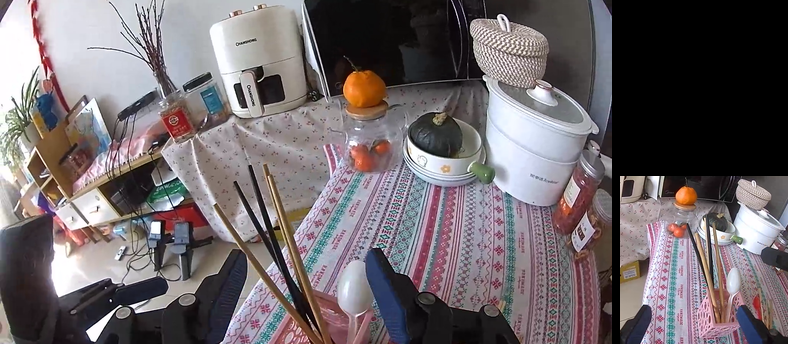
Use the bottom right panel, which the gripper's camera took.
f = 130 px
**Question:** Is point (x=717, y=206) or the pink perforated holder at (x=706, y=319) the nearer one?
**Answer:** pink perforated holder at (x=706, y=319)

**Question:** Which is at a greater distance from the camera, the red spoon at (x=757, y=303) or the white plastic spoon at (x=733, y=283)?
**Answer:** red spoon

**Question:** Camera-wise, point (x=641, y=252) or point (x=686, y=239), which is closer?
**Answer:** point (x=686, y=239)

